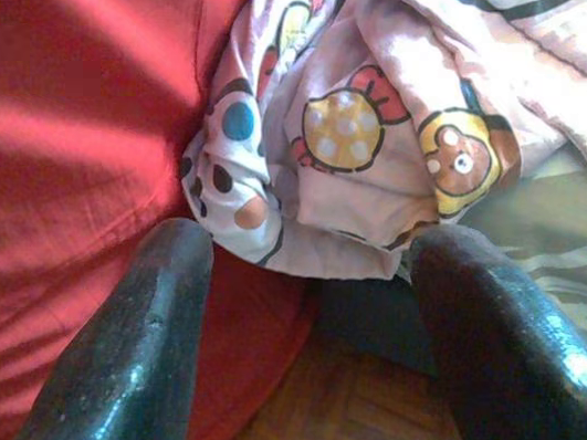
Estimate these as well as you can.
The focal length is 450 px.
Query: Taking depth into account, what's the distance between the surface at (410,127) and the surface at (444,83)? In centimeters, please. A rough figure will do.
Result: 4
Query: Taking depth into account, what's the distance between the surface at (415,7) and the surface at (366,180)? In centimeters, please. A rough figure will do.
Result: 14
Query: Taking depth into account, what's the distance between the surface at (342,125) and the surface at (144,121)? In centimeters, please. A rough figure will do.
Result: 15
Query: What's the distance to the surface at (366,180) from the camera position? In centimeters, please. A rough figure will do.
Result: 34
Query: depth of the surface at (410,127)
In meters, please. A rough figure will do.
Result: 0.33
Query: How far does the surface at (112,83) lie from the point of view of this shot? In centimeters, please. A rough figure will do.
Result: 22
